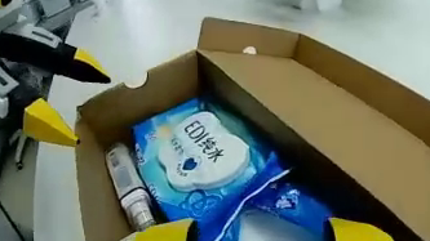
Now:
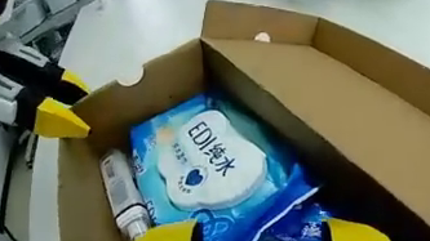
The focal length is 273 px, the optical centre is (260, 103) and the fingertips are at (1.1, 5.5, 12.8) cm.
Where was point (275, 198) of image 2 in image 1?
[255, 178]
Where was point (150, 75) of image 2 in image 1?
[152, 80]
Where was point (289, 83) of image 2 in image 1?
[270, 89]
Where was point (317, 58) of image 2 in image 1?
[296, 69]
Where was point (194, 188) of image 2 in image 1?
[190, 172]
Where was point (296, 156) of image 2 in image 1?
[273, 146]
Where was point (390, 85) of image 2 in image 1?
[360, 94]
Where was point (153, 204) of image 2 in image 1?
[154, 186]
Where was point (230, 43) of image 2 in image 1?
[222, 54]
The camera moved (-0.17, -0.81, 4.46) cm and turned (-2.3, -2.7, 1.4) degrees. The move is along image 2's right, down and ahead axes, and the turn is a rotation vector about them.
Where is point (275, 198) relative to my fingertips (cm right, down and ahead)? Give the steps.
In image 1: (255, 178)
Lens distortion: small
Without the rotation = (255, 178) rotated by (2.3, 2.7, -1.4) degrees = (270, 166)
Disparity in y = 166 − 198 = -32 px
Pixels from centre = 166 − 103 = 63 px
Depth = (focal length × move down − pixels from centre × move ahead) ÷ disparity = (273 × (-0.81) − 63 × 4.46) ÷ (-32) = (-221.13 − 280.98) ÷ (-32) = -502.11 ÷ (-32) = 15.7 cm
Right of the camera ≈ 0.9 cm
Down from the camera ≈ 5.8 cm
Offset = (right, down, depth) − fingertips = (0.9, 5.8, 15.7) − (1.1, 5.5, 12.8) = (-0.2, 0.3, 2.9) cm
Would closing now pinch that exact spot? no
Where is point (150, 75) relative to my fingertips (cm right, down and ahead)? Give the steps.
In image 1: (152, 80)
Lens distortion: too large to triangulate
Estimated depth ≈ 23.8 cm
Right of the camera ≈ -10.2 cm
Down from the camera ≈ -2.6 cm
Offset = (right, down, depth) − fingertips = (-10.2, -2.6, 23.8) − (1.1, 5.5, 12.8) = (-11.3, -8.1, 11.0) cm
Would closing now pinch that exact spot? no
